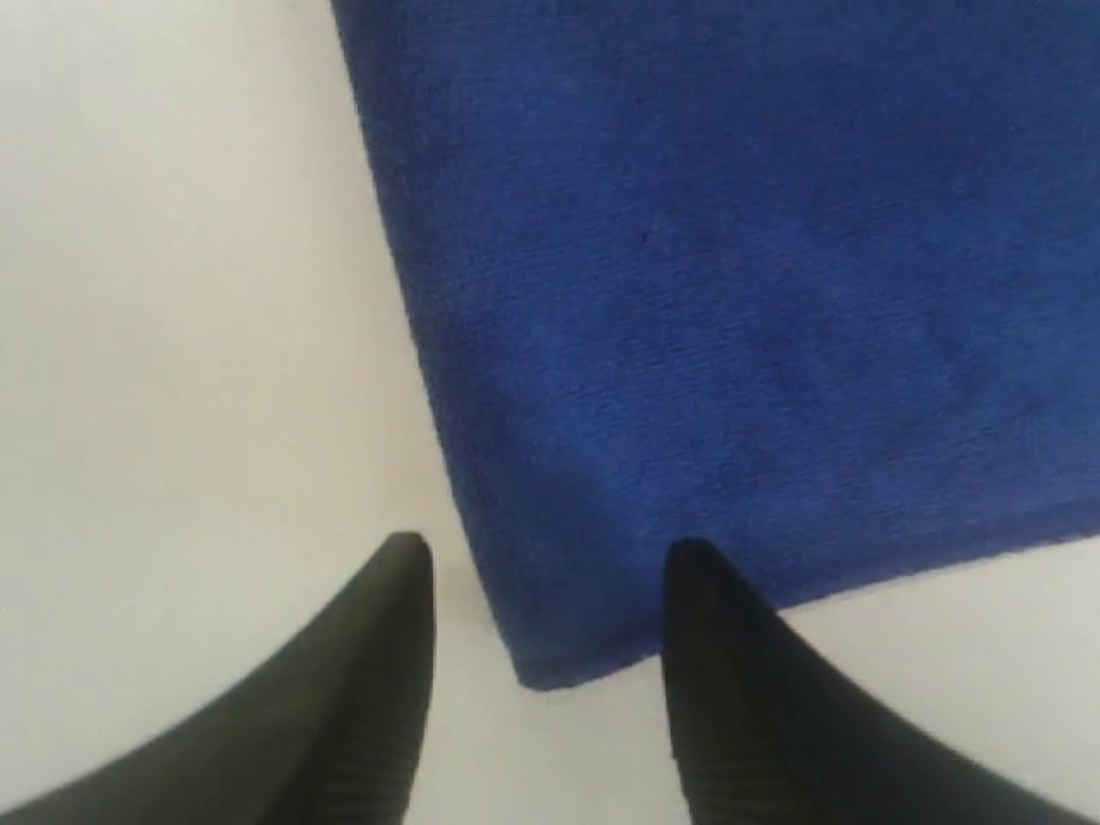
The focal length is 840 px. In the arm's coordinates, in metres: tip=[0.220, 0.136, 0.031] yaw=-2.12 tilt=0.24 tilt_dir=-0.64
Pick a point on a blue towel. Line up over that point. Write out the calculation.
Blue towel: at (750, 262)
Going straight down, the gripper lands at: (541, 565)
Gap right in the image: about 0.033 m
Gap up in the image: about 0.048 m
Image right, in the arm's axes = (cos(yaw), sin(yaw)) = (cos(-2.12), sin(-2.12)) = (-0.522, -0.853)
Image up, in the arm's axes = (-sin(yaw), cos(yaw)) = (0.853, -0.522)
Move = gap right * image right + gap up * image up = 0.033 * (-0.522, -0.853) + 0.048 * (0.853, -0.522) = (0.024, -0.053) m
Goal = tip + move = (0.220, 0.136) + (0.024, -0.053) = (0.244, 0.083) m
Length of the move = sqrt(0.024^2 + (-0.053)^2) = 0.058 m
Lined up already (within 0.02 m)? 0.058 >= 0.02, so no
